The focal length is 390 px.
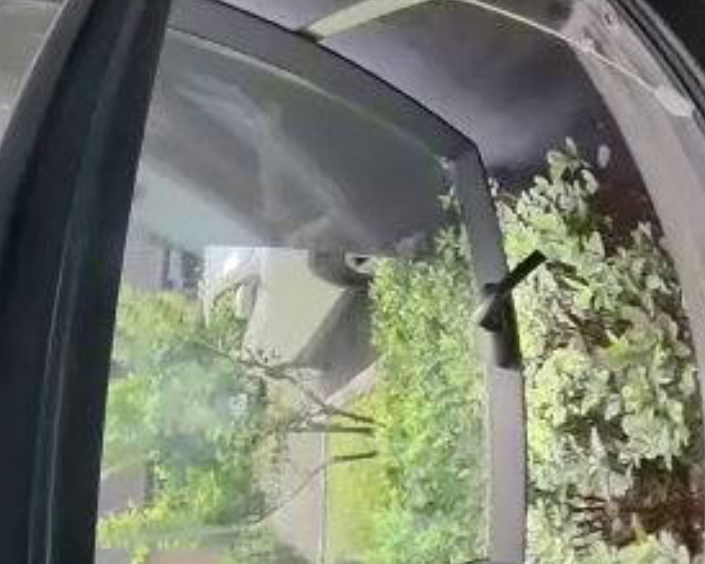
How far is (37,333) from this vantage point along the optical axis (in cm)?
6.7

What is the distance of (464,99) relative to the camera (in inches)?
28.81

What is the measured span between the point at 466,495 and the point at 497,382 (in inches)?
6.35

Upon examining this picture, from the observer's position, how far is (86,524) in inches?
2.18

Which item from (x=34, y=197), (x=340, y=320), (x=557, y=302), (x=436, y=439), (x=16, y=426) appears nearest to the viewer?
(x=16, y=426)

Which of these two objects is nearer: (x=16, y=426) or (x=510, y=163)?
(x=16, y=426)

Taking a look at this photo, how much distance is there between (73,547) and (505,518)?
55.5 cm

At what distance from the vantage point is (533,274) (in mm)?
707

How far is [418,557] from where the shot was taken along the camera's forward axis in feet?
1.24

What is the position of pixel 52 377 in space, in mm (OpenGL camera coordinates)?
(-63, -17, -65)

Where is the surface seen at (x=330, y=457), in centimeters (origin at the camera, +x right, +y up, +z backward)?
(-1.4, -15.9, -34.2)

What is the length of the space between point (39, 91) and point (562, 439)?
2.299 feet

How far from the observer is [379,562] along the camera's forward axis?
33.8 centimetres

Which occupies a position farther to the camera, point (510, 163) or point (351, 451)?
point (510, 163)

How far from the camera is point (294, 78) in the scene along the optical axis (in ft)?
1.83

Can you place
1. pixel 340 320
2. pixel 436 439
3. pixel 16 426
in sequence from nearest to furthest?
pixel 16 426
pixel 340 320
pixel 436 439

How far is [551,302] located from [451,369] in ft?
0.84

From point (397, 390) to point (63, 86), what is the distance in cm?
40.9

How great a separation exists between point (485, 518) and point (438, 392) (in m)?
0.19

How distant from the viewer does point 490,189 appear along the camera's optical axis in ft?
2.24

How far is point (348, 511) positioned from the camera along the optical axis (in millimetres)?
335

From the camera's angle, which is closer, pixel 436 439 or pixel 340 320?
pixel 340 320

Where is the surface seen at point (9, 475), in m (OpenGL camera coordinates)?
(-0.067, -0.034, -0.050)
